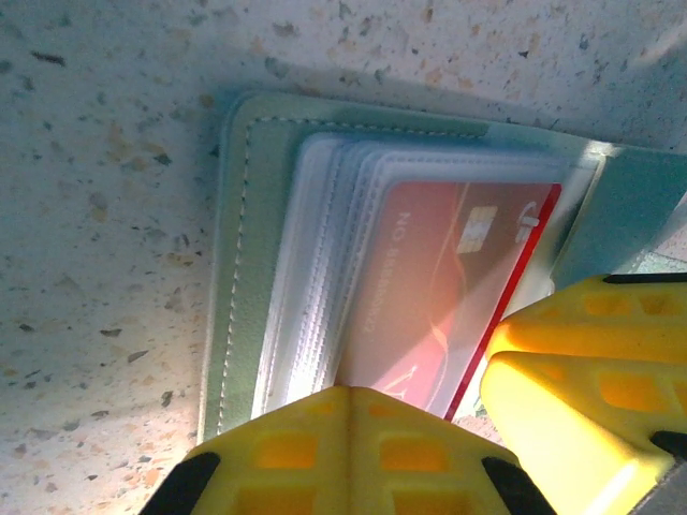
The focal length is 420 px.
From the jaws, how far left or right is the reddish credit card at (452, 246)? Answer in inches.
right 0.8 in
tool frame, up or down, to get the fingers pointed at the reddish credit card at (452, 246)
up
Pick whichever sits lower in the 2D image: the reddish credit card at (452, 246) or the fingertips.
the fingertips
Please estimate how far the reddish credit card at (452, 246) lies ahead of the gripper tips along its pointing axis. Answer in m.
approximately 0.013 m
